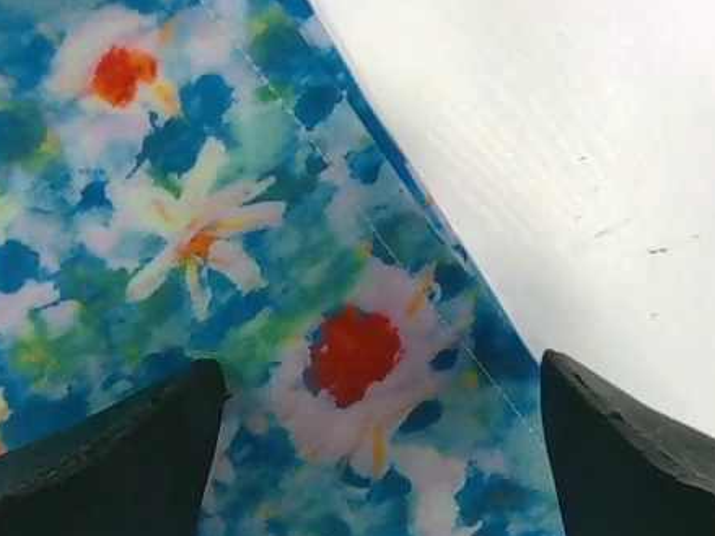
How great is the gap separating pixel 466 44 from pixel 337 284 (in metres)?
0.07

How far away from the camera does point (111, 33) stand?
5.27 inches

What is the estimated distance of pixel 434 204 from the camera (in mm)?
160

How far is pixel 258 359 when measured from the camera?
15.5 cm

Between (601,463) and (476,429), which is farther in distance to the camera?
(476,429)

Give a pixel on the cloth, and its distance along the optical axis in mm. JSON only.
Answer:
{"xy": [122, 186], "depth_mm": 140}

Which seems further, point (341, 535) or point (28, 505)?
point (341, 535)

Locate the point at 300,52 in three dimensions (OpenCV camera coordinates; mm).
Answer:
(-12, -47, 144)

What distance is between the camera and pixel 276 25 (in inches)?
5.59

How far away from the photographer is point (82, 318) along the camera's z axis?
14.3 cm

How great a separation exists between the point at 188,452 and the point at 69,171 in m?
0.06

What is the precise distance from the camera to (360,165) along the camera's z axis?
0.15 meters

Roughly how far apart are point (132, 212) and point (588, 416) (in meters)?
0.10

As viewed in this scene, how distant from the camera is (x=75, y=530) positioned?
85mm

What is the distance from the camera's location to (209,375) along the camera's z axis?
0.461 feet

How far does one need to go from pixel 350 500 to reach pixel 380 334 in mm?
46

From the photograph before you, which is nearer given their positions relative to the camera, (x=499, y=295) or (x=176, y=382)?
(x=176, y=382)

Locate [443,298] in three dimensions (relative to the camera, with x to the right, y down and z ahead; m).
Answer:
(0.022, 0.008, 0.164)
